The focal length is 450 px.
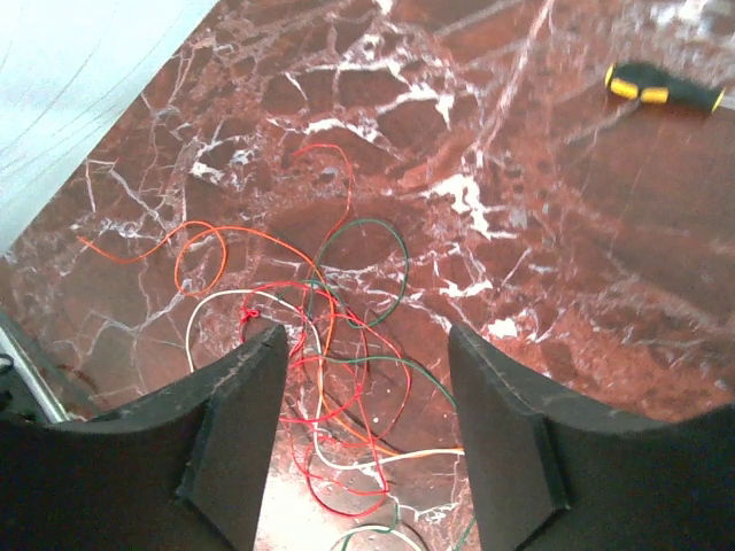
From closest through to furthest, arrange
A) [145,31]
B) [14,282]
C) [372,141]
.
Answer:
1. [372,141]
2. [14,282]
3. [145,31]

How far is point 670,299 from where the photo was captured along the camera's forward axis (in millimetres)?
316

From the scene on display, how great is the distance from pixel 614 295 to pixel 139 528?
0.34 m

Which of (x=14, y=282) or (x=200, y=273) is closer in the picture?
(x=200, y=273)

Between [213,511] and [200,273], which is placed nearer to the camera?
[213,511]

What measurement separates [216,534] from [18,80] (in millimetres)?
684

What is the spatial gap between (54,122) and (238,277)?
15.40 inches

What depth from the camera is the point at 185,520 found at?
0.230 ft

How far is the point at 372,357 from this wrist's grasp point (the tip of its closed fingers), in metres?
0.23

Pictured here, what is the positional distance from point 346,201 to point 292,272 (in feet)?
0.28

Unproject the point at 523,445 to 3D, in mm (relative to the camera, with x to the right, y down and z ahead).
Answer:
(26, 28, 76)

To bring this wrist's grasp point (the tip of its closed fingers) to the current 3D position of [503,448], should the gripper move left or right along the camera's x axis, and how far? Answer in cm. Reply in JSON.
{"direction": "right", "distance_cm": 3.2}

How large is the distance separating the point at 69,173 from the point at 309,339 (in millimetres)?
450

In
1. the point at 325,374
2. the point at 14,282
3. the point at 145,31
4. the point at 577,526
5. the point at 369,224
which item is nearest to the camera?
the point at 577,526

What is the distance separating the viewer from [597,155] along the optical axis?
369mm

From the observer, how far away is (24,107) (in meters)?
0.57

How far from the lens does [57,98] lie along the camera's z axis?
0.59m

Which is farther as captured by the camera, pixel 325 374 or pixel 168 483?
pixel 325 374

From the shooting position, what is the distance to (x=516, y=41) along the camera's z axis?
43.4 centimetres

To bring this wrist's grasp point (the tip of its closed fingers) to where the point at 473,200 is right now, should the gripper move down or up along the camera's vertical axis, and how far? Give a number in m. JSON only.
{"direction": "up", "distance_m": 0.086}

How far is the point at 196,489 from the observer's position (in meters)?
0.07

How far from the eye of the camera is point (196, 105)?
558 millimetres

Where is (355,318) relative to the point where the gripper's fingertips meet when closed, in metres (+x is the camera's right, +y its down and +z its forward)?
(-0.007, 0.016, 0.240)

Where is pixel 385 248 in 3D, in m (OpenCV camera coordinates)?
(0.013, -0.027, 0.403)

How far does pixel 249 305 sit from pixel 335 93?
0.25 metres

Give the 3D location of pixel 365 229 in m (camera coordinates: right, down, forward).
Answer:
(-0.004, -0.046, 0.417)

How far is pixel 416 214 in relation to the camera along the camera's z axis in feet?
1.33
